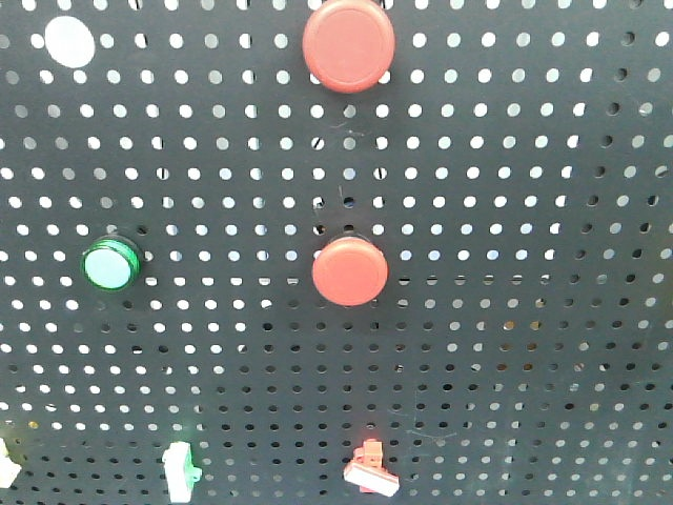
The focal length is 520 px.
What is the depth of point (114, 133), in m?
0.256
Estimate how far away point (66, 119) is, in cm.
25.2
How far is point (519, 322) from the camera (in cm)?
30.6
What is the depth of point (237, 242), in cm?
28.0
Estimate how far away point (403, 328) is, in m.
0.306
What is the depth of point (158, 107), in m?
0.250
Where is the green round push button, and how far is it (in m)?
(109, 264), 0.273 m
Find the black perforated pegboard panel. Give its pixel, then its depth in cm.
(204, 136), 25.5 cm
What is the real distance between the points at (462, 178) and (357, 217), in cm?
5.8
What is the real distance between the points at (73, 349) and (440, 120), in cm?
25.2
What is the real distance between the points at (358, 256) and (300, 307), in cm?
6.0
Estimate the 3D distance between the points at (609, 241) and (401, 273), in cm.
11.4
